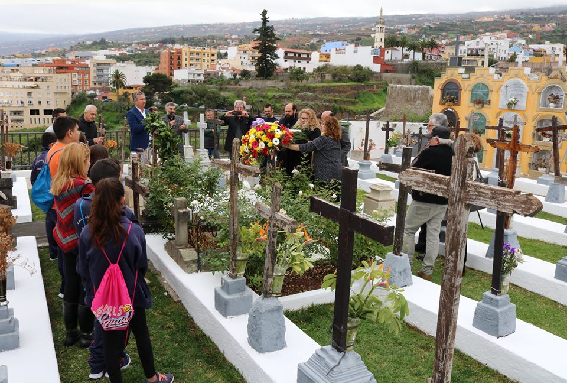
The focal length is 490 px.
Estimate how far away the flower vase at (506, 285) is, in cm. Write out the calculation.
Edges: (505, 274), (504, 293)
Real span ≈ 16.6 cm
Span in the image = sqrt((505 - 504)^2 + (293 - 274)^2) = 19 px
Depth = focal length * real span / span in the image = 490 * 16.6 / 19 = 428.1 cm
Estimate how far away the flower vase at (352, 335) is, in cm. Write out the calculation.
Edges: (354, 318), (348, 350)
Real span ≈ 20.0 cm
Span in the image = sqrt((354 - 348)^2 + (350 - 318)^2) = 33 px
Depth = focal length * real span / span in the image = 490 * 20.0 / 33 = 297.0 cm
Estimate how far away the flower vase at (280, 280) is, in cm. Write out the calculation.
Edges: (281, 265), (275, 295)
Real span ≈ 23.4 cm
Span in the image = sqrt((281 - 275)^2 + (295 - 265)^2) = 31 px
Depth = focal length * real span / span in the image = 490 * 23.4 / 31 = 369.9 cm
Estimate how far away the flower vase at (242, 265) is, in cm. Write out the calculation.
Edges: (243, 252), (241, 277)
Real span ≈ 21.5 cm
Span in the image = sqrt((243 - 241)^2 + (277 - 252)^2) = 25 px
Depth = focal length * real span / span in the image = 490 * 21.5 / 25 = 421.4 cm
